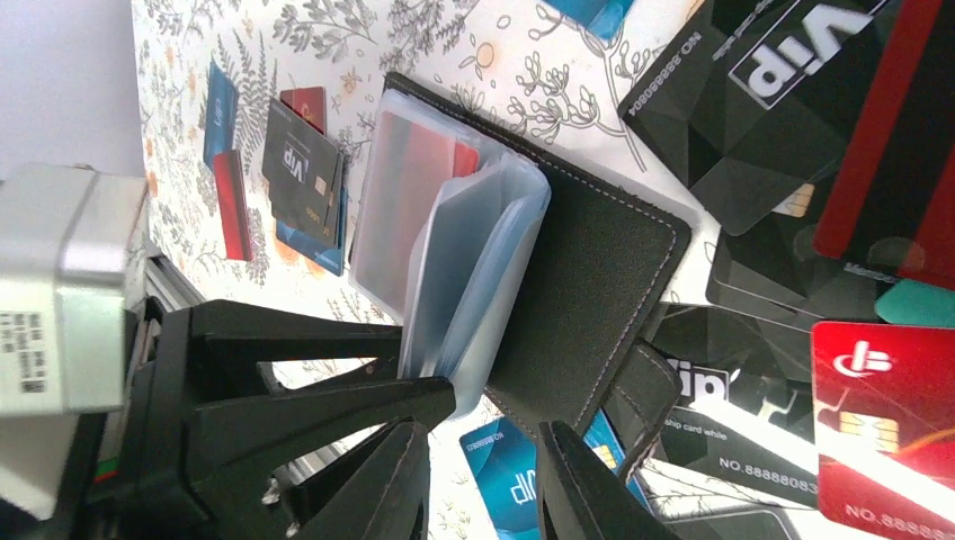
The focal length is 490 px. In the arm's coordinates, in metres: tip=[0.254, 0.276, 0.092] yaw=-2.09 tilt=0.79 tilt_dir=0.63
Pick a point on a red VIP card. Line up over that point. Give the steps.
Red VIP card: pixel (883, 365)
Spot straight below the gripper: (666, 351)
Gap right in the picture ≈ 0.053 m
Gap up in the picture ≈ 0.007 m, after correcting for the viewing angle (in raw pixels, the point is below the landing spot)
Picture right, in the arm's axes = (cos(yaw), sin(yaw)) = (cos(-2.09), sin(-2.09)) = (-0.496, -0.868)
Picture up, in the arm's axes = (-sin(yaw), cos(yaw)) = (0.868, -0.496)
Move = gap right * picture right + gap up * picture up = 0.053 * (-0.496, -0.868) + 0.007 * (0.868, -0.496) = (-0.020, -0.049) m
Target = tip + move = (0.254, 0.276) + (-0.020, -0.049) = (0.234, 0.227) m
Distance to move = sqrt((-0.020)^2 + (-0.049)^2) = 0.053 m
Already lined up (within 0.02 m)? 0.053 >= 0.02, so no
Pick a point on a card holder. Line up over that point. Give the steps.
Card holder: pixel (612, 242)
Spot straight below the gripper: (666, 351)
Gap right in the picture ≈ -0.017 m
Gap up in the picture ≈ 0.034 m
Picture right, in the arm's axes = (cos(yaw), sin(yaw)) = (cos(-2.09), sin(-2.09)) = (-0.496, -0.868)
Picture up, in the arm's axes = (-sin(yaw), cos(yaw)) = (0.868, -0.496)
Move = gap right * picture right + gap up * picture up = -0.017 * (-0.496, -0.868) + 0.034 * (0.868, -0.496) = (0.038, -0.002) m
Target = tip + move = (0.254, 0.276) + (0.038, -0.002) = (0.292, 0.274) m
Distance to move = sqrt(0.038^2 + (-0.002)^2) = 0.038 m
Already lined up (within 0.02 m)? 0.038 >= 0.02, so no
